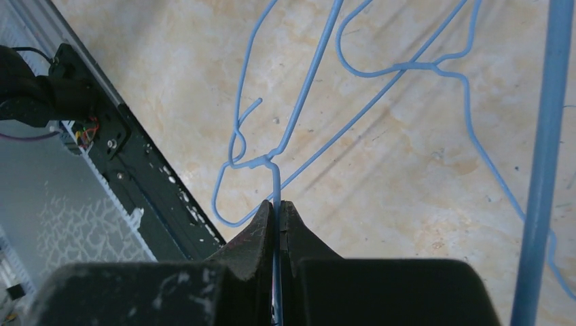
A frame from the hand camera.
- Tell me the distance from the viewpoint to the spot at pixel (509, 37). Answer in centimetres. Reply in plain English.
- The z-distance from the camera to the spot at pixel (509, 37) is 24.0 centimetres.
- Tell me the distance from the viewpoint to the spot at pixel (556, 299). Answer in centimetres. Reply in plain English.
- The z-distance from the camera to the spot at pixel (556, 299) is 25.0 centimetres.
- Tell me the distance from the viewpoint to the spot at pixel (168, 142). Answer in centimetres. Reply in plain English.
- The z-distance from the camera to the spot at pixel (168, 142) is 41.2 centimetres.
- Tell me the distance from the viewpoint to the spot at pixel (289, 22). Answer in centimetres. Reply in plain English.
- The z-distance from the camera to the spot at pixel (289, 22) is 31.6 centimetres.
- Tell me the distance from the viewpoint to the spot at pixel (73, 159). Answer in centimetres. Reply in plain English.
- The z-distance from the camera to the spot at pixel (73, 159) is 50.2 centimetres.
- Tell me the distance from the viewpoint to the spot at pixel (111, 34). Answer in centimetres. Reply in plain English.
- The z-distance from the camera to the spot at pixel (111, 34) is 43.2 centimetres.
